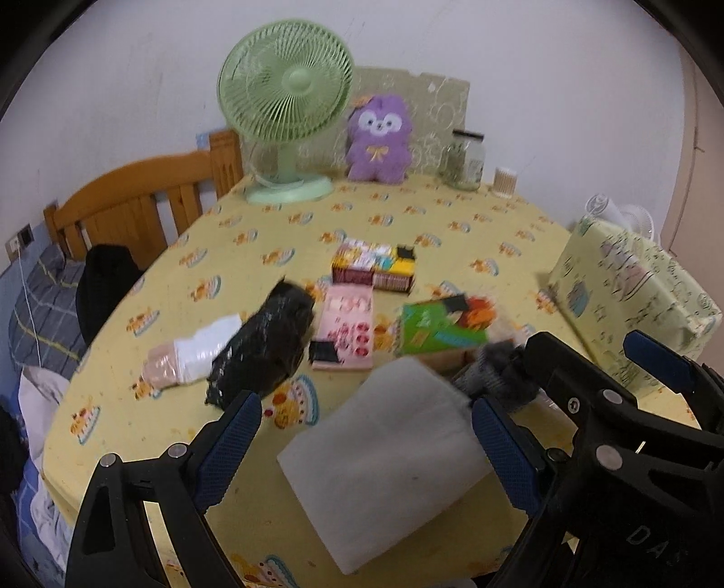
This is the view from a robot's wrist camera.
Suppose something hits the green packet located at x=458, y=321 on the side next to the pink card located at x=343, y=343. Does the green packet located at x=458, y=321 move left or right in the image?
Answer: right
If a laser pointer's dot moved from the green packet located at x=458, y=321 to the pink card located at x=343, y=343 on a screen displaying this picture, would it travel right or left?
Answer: left
